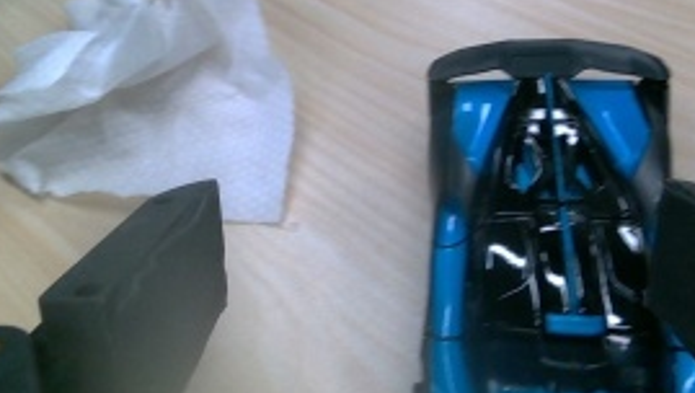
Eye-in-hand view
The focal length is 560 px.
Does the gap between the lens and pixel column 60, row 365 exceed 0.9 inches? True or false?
true

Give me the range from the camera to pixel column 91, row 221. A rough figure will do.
0.19 metres

